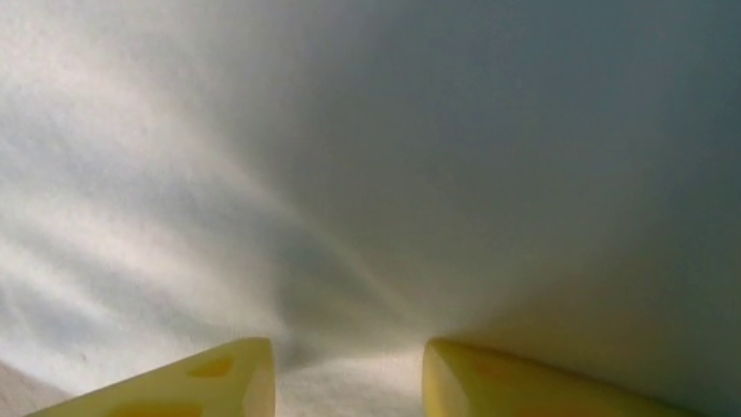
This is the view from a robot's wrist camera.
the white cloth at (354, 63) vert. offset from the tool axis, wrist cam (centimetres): up 4.6
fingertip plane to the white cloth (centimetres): 0.9
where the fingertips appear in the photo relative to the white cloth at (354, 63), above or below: below
